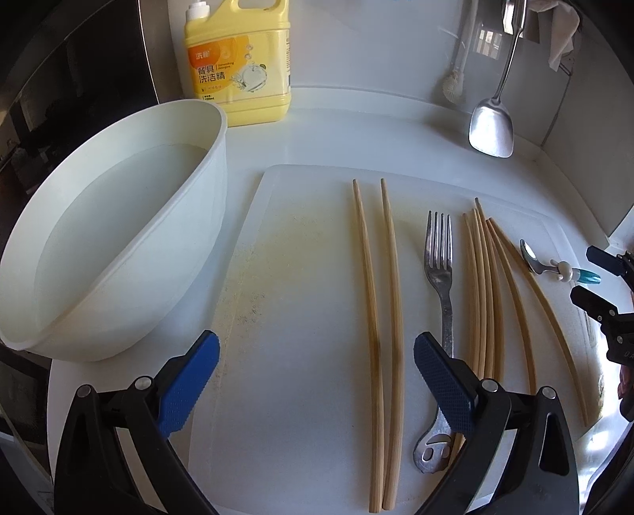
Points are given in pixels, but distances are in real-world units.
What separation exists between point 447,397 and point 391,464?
2.29 inches

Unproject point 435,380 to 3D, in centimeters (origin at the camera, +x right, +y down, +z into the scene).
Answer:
(4.9, 4.8, 8.4)

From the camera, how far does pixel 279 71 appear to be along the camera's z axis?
238mm

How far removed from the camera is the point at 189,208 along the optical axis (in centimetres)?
11.2

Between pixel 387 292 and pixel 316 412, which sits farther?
pixel 387 292

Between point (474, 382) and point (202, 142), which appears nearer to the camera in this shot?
point (474, 382)

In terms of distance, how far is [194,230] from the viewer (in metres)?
0.13

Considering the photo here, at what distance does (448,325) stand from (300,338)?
0.09 meters

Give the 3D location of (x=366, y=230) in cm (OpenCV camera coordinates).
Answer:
(3.6, -2.6, 17.5)

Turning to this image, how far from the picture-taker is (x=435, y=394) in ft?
0.27

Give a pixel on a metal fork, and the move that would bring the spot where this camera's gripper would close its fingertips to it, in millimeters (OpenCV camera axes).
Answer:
(440,273), offset (86, -29, 23)

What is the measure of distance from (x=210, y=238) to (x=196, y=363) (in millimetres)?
98

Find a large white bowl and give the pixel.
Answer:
(107, 246)

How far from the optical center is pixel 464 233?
0.18m

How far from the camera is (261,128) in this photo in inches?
11.58

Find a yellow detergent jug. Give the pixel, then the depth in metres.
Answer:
(238, 67), 0.220 metres

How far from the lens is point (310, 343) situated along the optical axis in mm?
131

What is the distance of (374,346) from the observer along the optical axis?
129 mm

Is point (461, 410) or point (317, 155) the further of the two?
point (317, 155)

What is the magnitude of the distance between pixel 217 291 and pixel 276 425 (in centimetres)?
9.4

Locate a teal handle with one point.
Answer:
[586, 277]

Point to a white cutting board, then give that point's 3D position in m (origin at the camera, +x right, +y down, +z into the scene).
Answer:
(301, 317), at (-0.009, 0.030, 0.139)
